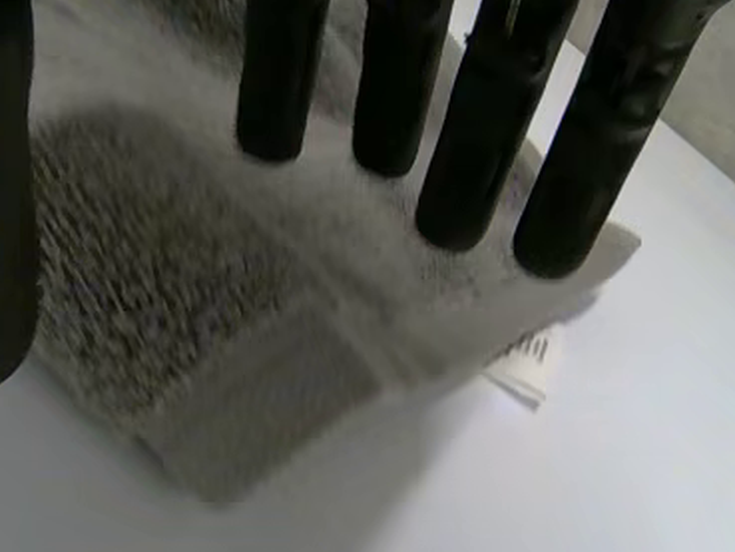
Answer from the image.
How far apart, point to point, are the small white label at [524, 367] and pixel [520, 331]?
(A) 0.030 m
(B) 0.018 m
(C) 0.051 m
(B) 0.018 m
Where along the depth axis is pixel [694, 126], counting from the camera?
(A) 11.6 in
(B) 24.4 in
(B) 24.4 in
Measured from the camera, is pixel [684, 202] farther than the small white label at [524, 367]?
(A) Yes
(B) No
(A) Yes
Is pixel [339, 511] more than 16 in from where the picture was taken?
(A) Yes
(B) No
(B) No
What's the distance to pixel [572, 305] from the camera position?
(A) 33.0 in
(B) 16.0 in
(B) 16.0 in
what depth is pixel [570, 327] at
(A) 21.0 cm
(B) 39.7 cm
(B) 39.7 cm
